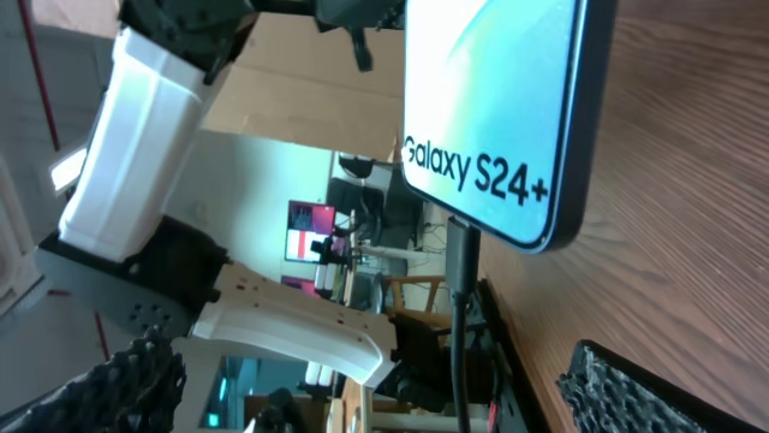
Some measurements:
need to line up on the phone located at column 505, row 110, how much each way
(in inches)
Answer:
right 1.0 in, up 2.3 in
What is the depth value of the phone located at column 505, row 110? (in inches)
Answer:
3.1 in
